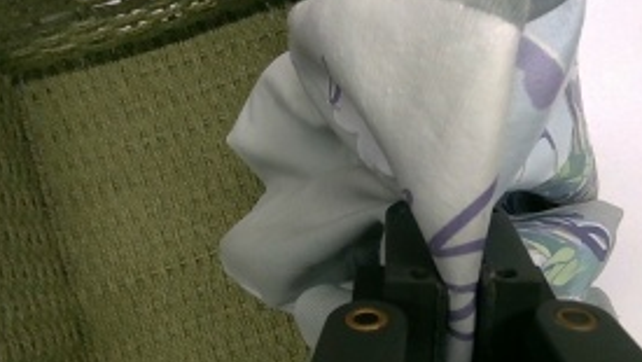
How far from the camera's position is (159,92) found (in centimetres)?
42.4

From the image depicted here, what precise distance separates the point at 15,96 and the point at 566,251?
0.428 metres

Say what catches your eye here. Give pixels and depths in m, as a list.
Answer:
- basket [106,220]: 0.416 m
- cloth [444,80]: 0.084 m

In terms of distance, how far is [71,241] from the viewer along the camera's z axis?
0.417 m

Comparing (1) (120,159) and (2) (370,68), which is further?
(1) (120,159)

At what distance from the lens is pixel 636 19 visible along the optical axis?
1.325 ft

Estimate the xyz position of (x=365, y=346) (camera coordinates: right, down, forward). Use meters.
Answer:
(0.006, 0.022, 0.066)

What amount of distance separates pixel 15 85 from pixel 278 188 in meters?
0.355

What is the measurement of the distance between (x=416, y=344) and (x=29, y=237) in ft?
1.233

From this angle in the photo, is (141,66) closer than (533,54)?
No

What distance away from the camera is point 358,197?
0.448 feet

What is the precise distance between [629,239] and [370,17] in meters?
0.386

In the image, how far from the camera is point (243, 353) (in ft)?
1.295

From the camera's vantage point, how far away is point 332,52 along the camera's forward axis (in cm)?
10.0

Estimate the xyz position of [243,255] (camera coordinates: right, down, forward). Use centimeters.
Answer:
(-2.4, 2.4, 16.4)

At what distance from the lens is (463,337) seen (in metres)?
0.083

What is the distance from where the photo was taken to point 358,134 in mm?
107

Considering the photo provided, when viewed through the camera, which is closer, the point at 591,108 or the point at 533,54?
the point at 533,54
